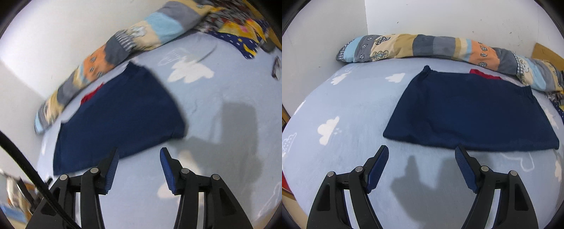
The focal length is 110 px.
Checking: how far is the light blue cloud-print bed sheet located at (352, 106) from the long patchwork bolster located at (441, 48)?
Roughly 0.490 meters.
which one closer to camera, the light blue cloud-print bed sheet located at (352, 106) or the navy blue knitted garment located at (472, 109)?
The navy blue knitted garment.
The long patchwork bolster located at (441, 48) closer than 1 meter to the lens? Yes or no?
Yes.
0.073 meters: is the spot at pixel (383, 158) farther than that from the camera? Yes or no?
Yes.
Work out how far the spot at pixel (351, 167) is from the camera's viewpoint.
Roughly 0.156 meters.
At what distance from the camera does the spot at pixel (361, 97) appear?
Roughly 0.306 meters.
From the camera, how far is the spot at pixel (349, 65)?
Roughly 0.599 meters.
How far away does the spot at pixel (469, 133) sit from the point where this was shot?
Roughly 0.185 meters.
